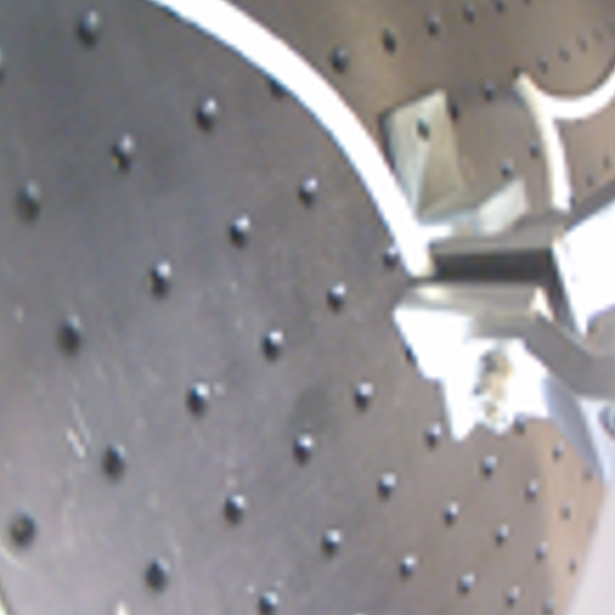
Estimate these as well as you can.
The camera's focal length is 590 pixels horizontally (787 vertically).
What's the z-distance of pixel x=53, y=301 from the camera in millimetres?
Roughly 125 millimetres.
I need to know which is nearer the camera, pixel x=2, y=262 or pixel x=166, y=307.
Going with pixel x=2, y=262.
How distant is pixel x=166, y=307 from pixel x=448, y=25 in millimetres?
Straight line: 136 millimetres.
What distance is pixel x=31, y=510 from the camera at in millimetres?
Estimated at 120 millimetres.
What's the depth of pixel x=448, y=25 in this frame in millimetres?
Close to 209 millimetres.
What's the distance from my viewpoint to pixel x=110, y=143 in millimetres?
Its depth is about 133 millimetres.
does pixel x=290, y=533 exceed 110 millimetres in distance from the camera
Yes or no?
Yes
